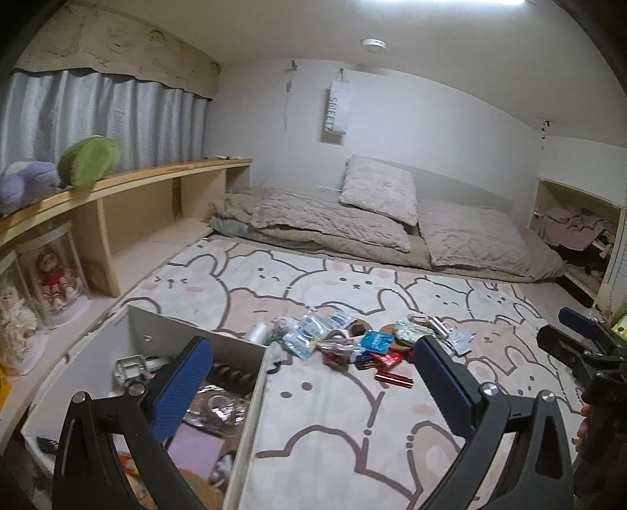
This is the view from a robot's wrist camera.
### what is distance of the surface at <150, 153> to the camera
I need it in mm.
793 mm.

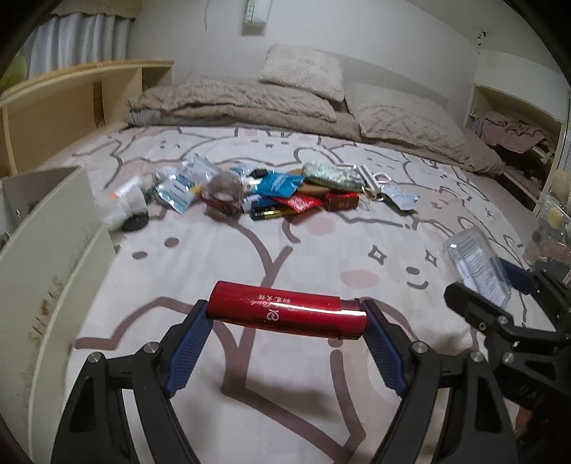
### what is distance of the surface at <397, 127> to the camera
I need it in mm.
726 mm.

